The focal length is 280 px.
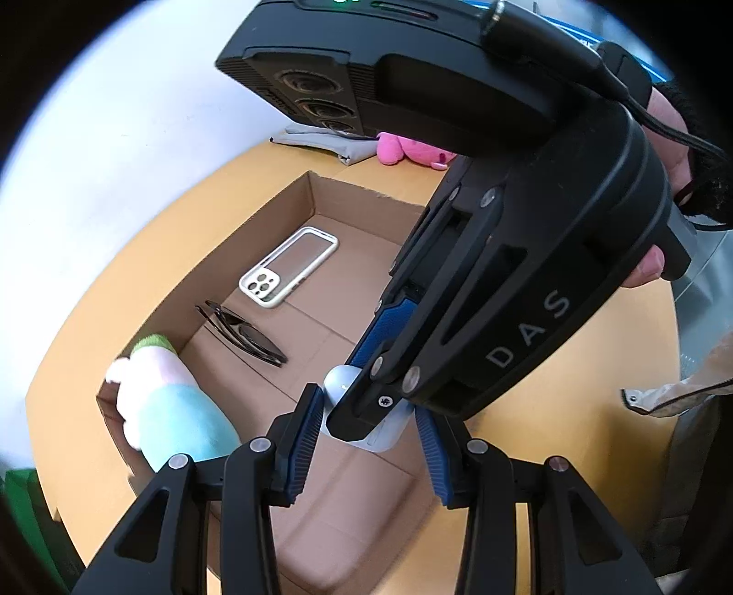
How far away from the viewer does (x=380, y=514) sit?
232mm

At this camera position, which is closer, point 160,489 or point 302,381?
point 160,489

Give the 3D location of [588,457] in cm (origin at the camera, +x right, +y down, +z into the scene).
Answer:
(27.1, 17.4, 23.3)

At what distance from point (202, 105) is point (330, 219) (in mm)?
537

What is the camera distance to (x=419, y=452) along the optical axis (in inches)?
10.47

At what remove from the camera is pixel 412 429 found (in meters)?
0.279

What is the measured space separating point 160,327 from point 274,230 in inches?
8.76

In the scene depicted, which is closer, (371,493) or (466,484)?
(466,484)

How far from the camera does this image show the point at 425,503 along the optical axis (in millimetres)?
235

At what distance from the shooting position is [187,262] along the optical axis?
0.447 m

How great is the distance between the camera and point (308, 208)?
0.446 m

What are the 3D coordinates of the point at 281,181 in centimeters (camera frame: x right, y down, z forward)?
(-19.5, -30.0, 55.7)

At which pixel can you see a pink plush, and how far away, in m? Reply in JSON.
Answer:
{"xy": [412, 148], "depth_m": 0.516}

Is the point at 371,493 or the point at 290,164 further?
the point at 290,164

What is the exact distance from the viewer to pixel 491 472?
6.4 centimetres

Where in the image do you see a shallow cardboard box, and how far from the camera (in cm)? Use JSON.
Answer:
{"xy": [292, 191], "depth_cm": 39.6}

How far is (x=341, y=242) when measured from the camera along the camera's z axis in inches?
16.97

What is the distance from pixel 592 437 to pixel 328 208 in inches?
20.69

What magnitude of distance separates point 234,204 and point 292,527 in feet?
1.949

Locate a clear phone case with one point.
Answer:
(288, 265)

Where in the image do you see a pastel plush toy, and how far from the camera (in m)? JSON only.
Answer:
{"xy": [169, 408], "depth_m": 0.206}
